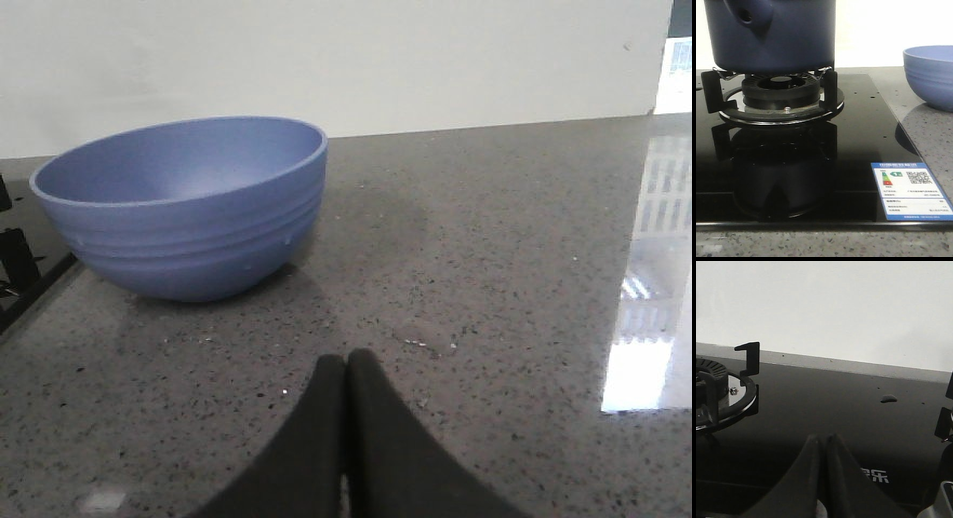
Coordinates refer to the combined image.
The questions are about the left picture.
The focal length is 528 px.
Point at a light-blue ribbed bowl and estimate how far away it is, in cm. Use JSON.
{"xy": [189, 206], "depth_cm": 21.8}
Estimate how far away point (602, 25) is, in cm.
49.7
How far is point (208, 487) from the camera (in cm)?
18.0
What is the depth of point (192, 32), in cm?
51.4
